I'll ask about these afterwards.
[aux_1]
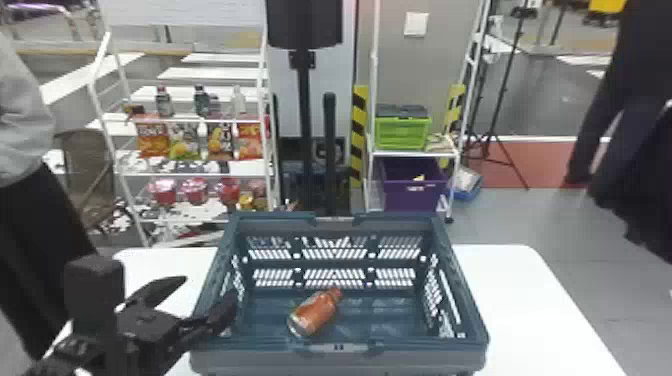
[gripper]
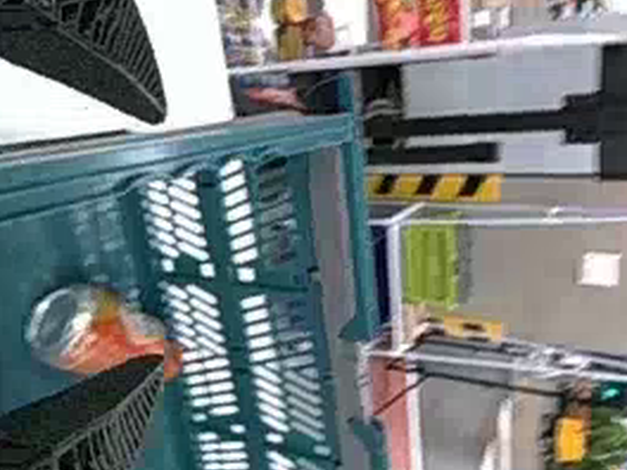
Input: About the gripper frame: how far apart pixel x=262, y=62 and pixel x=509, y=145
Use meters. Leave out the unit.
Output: 1.02
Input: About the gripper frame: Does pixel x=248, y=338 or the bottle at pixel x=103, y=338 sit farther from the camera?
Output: pixel x=248, y=338
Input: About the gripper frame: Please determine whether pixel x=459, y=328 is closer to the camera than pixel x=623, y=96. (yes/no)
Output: no
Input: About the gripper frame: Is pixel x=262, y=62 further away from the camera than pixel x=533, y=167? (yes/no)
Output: no
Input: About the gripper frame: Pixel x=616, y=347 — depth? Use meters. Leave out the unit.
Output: 1.91
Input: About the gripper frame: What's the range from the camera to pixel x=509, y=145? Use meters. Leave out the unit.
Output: 1.94
